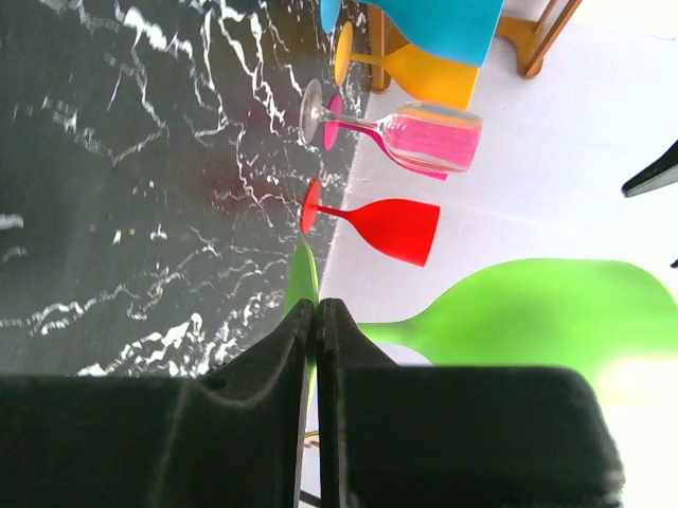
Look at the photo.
Is the spot at pixel <78, 456> more in the foreground than the spot at pixel <207, 46>? Reply YES or NO. YES
how far away is the spot at pixel <160, 206> from the camera in this shot about 0.233 metres
So how much further back is the spot at pixel <211, 57> than the spot at pixel <69, 308>, then? about 0.059 metres
So how far away from us is the spot at pixel <540, 53> in this picture? about 0.702 metres
How much distance separates the camera from the spot at pixel <38, 276>? about 0.164 metres
